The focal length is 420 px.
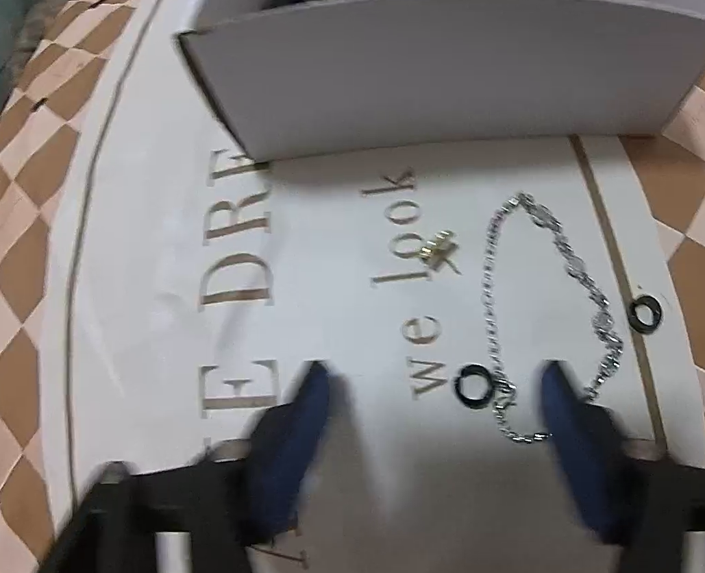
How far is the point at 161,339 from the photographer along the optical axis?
14.6cm

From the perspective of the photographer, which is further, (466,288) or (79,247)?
(79,247)

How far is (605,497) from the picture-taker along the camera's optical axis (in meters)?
0.063

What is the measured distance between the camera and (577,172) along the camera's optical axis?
141 millimetres

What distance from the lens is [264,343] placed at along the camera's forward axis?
14.0cm

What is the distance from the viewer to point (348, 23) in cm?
9.7

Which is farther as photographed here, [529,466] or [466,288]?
[466,288]

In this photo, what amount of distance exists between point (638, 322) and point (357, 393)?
9.9 centimetres

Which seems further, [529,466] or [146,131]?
[146,131]

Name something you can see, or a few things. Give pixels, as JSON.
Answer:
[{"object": "small black ring", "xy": [473, 385]}, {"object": "silver chain necklace", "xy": [604, 325]}]

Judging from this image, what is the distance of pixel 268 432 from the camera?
89 millimetres

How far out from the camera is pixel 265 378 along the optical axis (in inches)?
5.36

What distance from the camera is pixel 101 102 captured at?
196 mm

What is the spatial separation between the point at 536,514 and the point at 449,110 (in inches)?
5.46

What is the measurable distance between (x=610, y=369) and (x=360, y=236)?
0.097 meters

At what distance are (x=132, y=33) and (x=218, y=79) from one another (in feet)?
0.587

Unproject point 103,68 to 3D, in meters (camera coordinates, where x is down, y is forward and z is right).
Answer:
(-0.131, 0.208, -0.167)

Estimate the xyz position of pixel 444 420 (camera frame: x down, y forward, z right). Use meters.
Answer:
(0.042, 0.124, 0.027)
